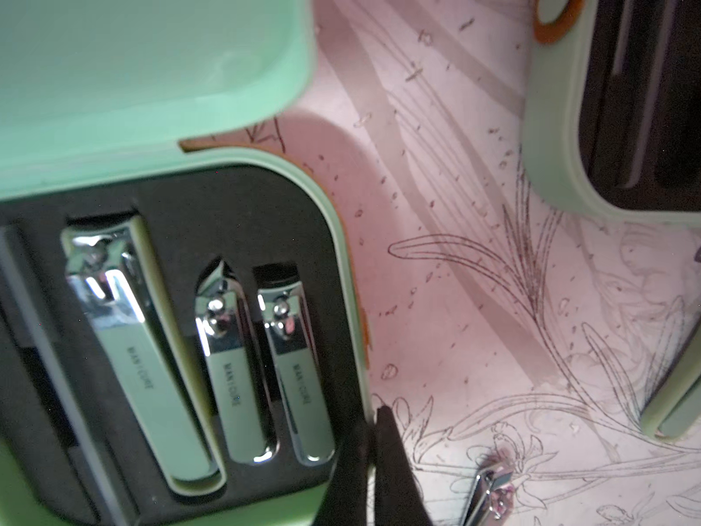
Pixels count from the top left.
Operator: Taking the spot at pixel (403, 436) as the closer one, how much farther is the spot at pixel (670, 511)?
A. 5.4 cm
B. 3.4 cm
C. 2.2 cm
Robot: C
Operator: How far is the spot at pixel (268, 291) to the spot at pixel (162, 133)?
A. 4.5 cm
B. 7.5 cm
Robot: A
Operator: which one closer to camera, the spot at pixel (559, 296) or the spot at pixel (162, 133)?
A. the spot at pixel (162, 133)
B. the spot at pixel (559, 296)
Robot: A
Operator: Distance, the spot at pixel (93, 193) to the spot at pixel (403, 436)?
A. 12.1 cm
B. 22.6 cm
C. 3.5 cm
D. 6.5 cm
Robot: A
